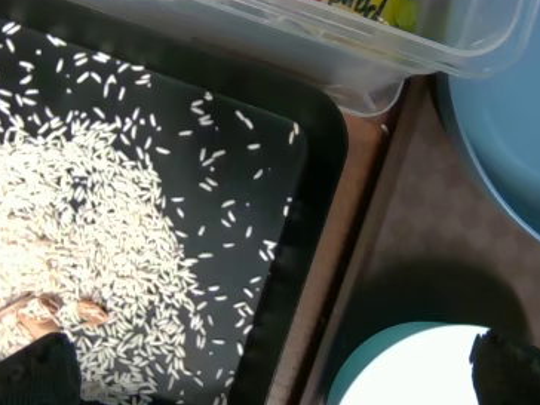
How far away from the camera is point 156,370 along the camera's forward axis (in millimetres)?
246

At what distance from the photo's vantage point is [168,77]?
0.24 m

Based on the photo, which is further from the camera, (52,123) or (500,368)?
(52,123)

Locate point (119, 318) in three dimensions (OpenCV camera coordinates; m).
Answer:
(-0.075, 0.058, 0.242)

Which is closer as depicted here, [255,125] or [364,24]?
[364,24]

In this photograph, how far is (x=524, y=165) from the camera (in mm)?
265

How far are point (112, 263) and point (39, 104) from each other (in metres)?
0.09

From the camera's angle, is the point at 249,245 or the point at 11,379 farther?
the point at 249,245

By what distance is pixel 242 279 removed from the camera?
250 millimetres

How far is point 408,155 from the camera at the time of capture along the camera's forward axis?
25.8cm

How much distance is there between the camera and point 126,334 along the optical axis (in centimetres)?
24.3

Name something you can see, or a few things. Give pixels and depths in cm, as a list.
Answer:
- tray (304, 260): 23.9 cm

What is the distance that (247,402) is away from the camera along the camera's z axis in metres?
0.24

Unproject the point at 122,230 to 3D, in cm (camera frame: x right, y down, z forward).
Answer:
(-7.3, 1.4, 24.1)

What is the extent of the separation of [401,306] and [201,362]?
0.11 metres

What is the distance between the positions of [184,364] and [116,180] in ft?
0.33

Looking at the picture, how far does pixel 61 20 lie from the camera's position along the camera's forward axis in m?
0.23

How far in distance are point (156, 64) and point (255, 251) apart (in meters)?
0.11
